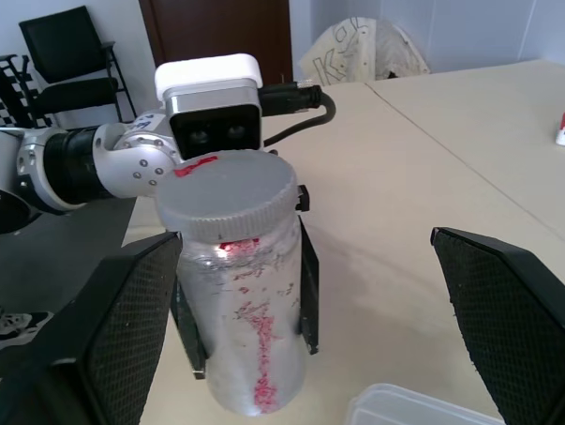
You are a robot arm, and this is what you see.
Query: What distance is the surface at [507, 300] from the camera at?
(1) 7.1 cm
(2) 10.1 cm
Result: 1
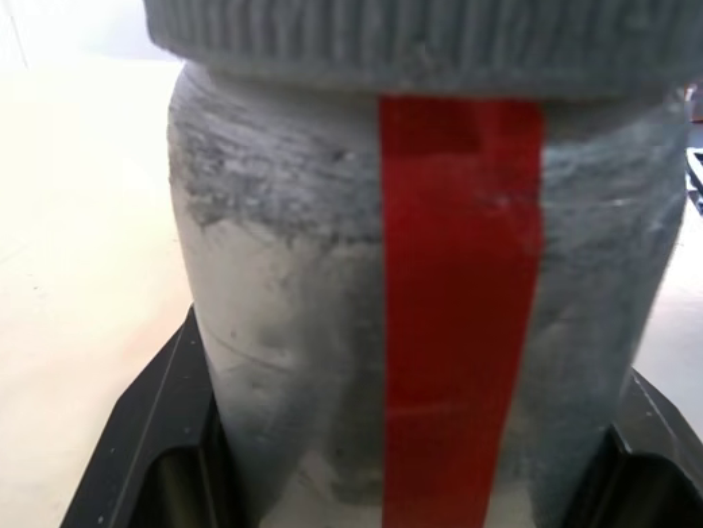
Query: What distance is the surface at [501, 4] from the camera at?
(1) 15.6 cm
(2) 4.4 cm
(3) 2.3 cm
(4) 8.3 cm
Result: 2
